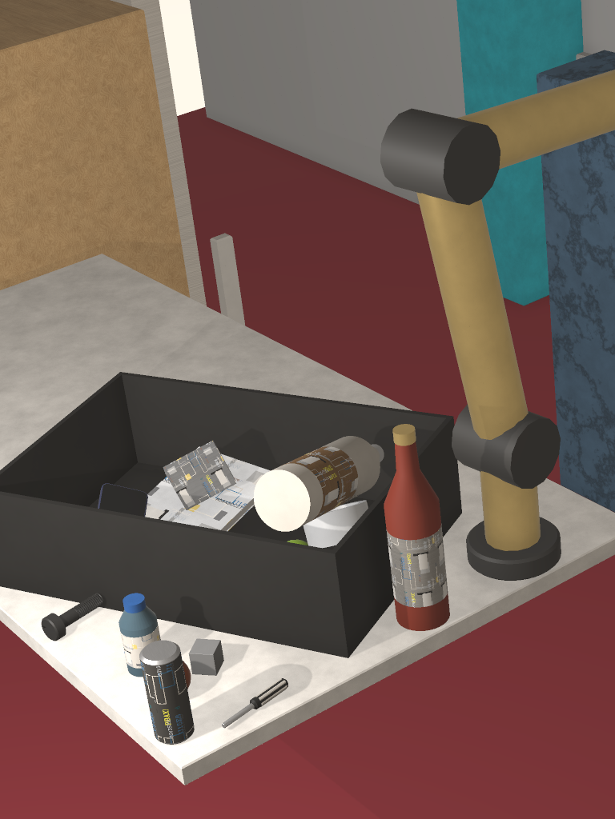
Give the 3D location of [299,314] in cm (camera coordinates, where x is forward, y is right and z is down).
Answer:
(568.7, -2.4, -30.1)

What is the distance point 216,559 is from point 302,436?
0.399 meters

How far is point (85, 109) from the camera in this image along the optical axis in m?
3.918

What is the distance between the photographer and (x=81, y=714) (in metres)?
3.937

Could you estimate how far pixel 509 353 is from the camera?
96.43 inches

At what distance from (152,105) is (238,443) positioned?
1346 millimetres

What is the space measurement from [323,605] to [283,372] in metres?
0.908

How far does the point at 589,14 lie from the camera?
526.8 centimetres

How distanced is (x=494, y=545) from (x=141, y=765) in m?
1.413

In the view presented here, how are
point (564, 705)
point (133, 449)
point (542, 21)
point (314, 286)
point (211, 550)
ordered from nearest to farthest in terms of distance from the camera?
1. point (211, 550)
2. point (133, 449)
3. point (564, 705)
4. point (542, 21)
5. point (314, 286)

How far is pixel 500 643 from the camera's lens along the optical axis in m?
3.991

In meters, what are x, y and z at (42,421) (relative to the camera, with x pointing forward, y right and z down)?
(3.221, -0.475, 0.022)

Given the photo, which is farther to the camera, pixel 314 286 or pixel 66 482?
pixel 314 286

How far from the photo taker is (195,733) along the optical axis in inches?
92.88

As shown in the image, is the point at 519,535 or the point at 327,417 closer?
the point at 519,535

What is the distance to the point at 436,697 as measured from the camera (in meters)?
3.845

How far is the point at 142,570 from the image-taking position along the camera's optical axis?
8.462 ft
